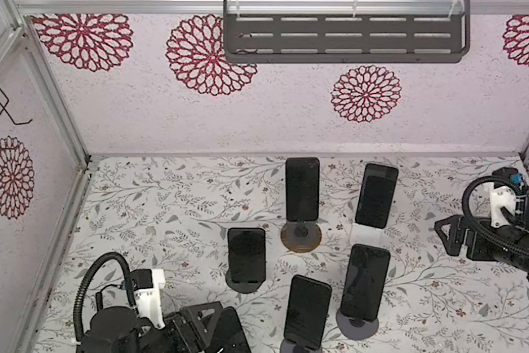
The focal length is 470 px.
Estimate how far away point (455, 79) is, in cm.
112.0
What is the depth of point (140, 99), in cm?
114.8
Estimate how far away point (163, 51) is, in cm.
104.9
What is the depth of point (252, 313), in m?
0.960
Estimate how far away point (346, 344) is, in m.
0.914
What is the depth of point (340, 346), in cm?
91.5
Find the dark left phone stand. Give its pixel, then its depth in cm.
(239, 280), 96.1 cm
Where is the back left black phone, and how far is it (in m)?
(301, 173), 0.964 m
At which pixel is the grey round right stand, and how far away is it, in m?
(354, 327), 0.937 m
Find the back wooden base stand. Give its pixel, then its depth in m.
(298, 236), 1.074 m
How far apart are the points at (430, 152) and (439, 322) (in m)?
0.507
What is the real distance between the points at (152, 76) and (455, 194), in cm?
77.9
